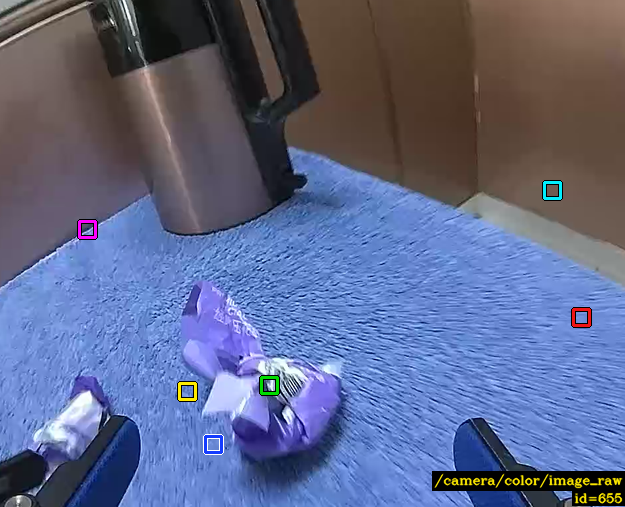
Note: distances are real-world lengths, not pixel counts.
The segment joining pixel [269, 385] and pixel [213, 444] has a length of 57 mm.
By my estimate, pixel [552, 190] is 806 mm from the camera.
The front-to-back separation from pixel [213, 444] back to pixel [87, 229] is 270 mm.
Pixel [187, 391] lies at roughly 211 mm from the camera.
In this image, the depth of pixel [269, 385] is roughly 153 mm.
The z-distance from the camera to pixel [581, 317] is 194 mm.
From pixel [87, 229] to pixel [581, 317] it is 503 mm.
